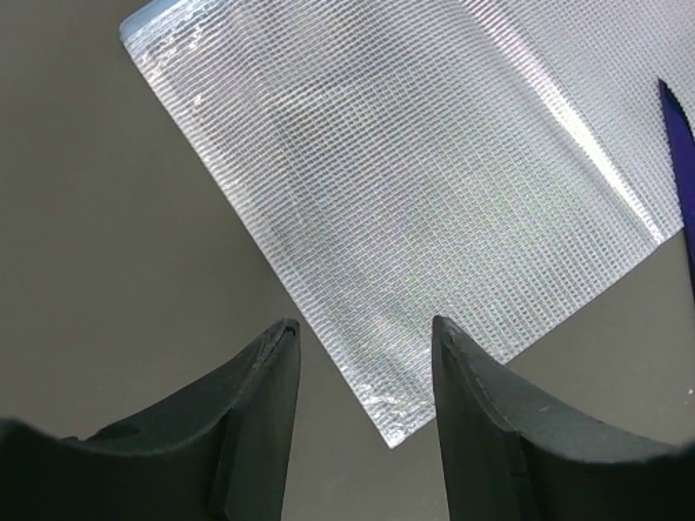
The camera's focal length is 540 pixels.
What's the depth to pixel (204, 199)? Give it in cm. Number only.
25.9

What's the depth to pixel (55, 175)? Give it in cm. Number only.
25.1

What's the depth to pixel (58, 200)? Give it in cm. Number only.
25.0

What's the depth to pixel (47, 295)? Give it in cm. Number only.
24.6

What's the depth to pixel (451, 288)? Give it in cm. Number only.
26.9

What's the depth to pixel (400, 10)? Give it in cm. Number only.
27.8

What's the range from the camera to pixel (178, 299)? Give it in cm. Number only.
25.2

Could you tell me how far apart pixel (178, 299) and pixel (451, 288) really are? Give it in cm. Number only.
13.2

